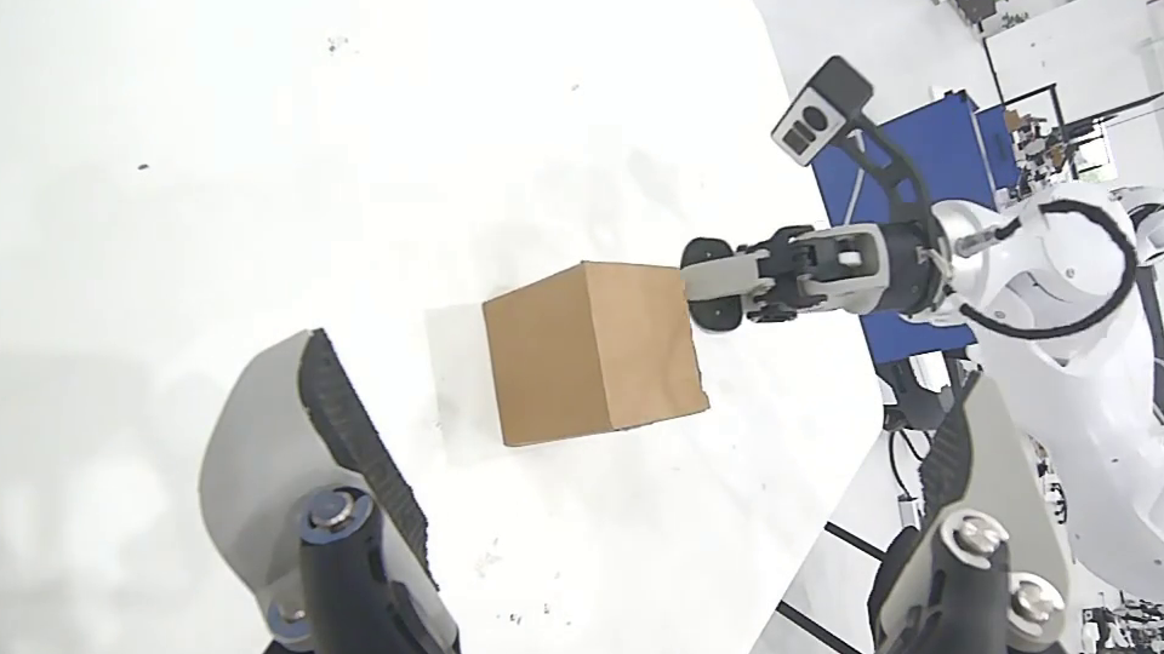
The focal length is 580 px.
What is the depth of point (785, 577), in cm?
51.0
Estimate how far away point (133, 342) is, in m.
0.196
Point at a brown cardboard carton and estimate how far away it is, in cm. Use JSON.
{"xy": [591, 349], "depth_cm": 26.9}
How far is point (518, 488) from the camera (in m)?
0.314
